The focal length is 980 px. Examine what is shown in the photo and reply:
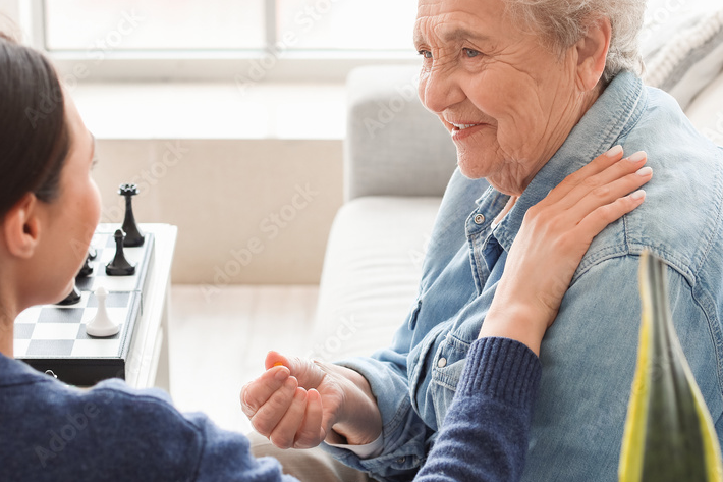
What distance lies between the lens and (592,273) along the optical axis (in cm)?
109

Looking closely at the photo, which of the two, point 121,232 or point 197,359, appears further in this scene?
point 197,359

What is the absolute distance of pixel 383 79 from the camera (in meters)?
2.80

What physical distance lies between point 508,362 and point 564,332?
0.25ft

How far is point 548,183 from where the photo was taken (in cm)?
125

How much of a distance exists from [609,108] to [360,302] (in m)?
1.02

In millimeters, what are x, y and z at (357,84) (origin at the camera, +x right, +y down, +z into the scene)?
(-10, -450, 2810)

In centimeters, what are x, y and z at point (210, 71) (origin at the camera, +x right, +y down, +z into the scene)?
(-57, -63, 366)

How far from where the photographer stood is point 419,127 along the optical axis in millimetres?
2699

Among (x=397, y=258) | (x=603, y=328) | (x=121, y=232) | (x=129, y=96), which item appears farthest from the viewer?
(x=129, y=96)

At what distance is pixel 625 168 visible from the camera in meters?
1.16

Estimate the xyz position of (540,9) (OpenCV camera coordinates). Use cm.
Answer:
(21, -28, 118)

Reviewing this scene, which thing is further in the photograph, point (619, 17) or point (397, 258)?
point (397, 258)

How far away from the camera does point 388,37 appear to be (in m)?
3.67

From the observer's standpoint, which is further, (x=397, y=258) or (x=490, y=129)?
(x=397, y=258)

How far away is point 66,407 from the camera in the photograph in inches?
31.0

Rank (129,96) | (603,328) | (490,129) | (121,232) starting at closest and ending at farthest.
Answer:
(603,328) → (490,129) → (121,232) → (129,96)

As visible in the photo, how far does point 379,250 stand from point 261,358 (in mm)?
722

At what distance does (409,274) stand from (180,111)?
139cm

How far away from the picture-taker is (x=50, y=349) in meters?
1.60

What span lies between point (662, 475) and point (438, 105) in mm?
783

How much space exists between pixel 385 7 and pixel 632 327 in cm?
275

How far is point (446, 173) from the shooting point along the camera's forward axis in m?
2.73
